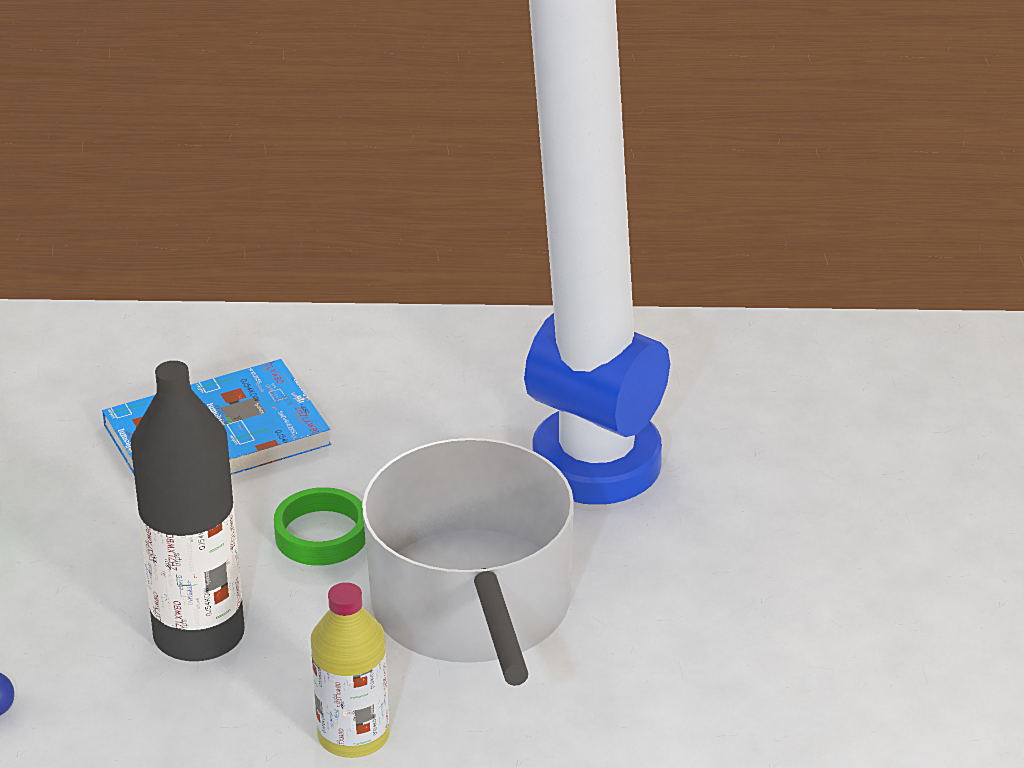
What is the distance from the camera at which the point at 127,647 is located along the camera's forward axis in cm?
279.2

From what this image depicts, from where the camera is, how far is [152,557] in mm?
2714

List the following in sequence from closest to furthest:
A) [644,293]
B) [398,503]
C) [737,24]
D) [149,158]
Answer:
[398,503] → [644,293] → [149,158] → [737,24]

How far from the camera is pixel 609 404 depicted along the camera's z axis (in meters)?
2.87

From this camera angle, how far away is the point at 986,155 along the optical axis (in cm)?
483.9

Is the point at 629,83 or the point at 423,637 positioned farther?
the point at 629,83

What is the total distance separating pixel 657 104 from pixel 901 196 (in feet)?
1.58

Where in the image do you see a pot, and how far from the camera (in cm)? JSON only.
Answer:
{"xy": [470, 529], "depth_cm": 291.9}

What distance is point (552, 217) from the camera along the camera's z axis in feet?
9.10

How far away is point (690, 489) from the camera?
2971 mm

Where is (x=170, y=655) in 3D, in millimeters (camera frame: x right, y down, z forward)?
(-324, 257, 2780)

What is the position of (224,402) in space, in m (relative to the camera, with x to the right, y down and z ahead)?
(-0.300, 0.019, 3.063)

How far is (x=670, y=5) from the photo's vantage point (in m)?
5.25

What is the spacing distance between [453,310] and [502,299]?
1.31 m

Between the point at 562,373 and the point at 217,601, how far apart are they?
417 millimetres

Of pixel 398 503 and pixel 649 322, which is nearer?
pixel 398 503

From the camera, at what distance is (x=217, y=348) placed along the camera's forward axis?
317.5 centimetres

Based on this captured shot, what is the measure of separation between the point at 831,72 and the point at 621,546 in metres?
2.31
